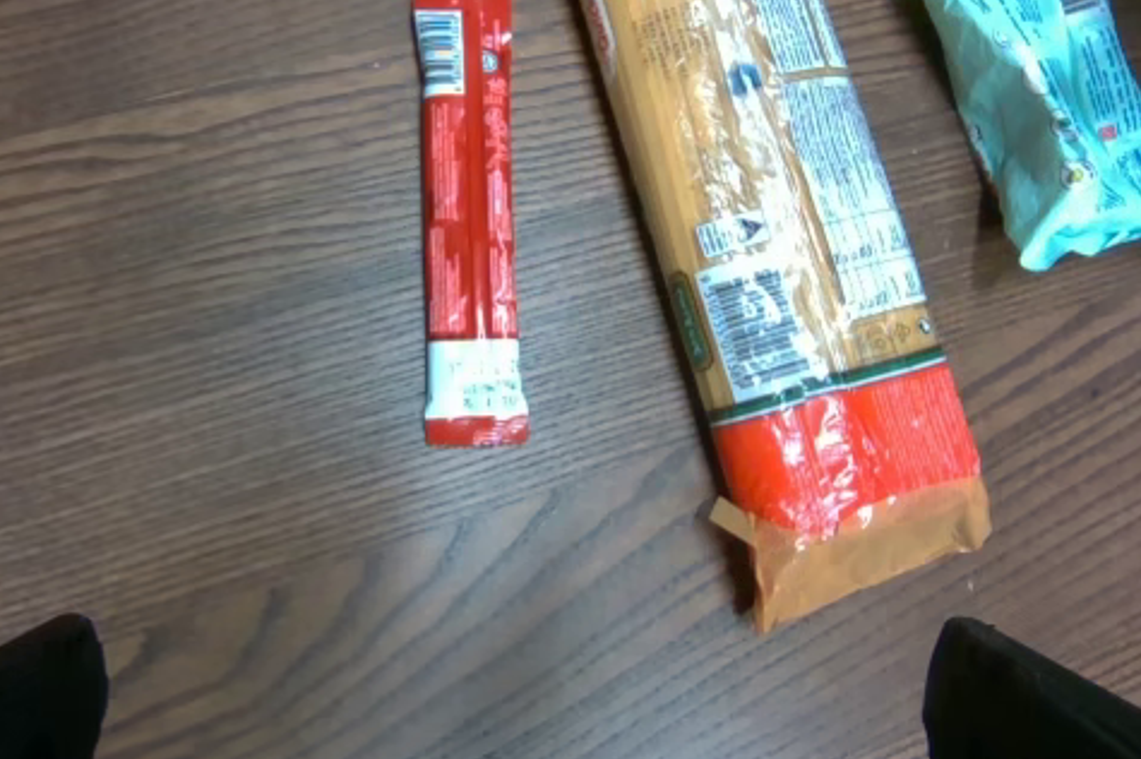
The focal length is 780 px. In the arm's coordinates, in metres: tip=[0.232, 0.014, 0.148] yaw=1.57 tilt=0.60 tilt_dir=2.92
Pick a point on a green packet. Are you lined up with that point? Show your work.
Green packet: at (1065, 133)
Where the gripper would land if lowered straight down: (429, 550)
Offset right in the picture ≈ 0.215 m
Offset up in the picture ≈ 0.143 m
Picture right, in the arm's axes = (cos(yaw), sin(yaw)) = (cos(1.57), sin(1.57)) = (0.001, 1.000)
Picture up, in the arm's axes = (-sin(yaw), cos(yaw)) = (-1.000, 0.001)
Move = offset right * picture right + offset up * picture up = 0.215 * (0.001, 1.000) + 0.143 * (-1.000, 0.001) = (-0.143, 0.215) m
Goal = tip + move = (0.232, 0.014) + (-0.143, 0.215) = (0.089, 0.229) m
Distance to move = sqrt((-0.143)^2 + 0.215^2) = 0.258 m
Lined up (within 0.02 m)? 0.258 >= 0.02, so no
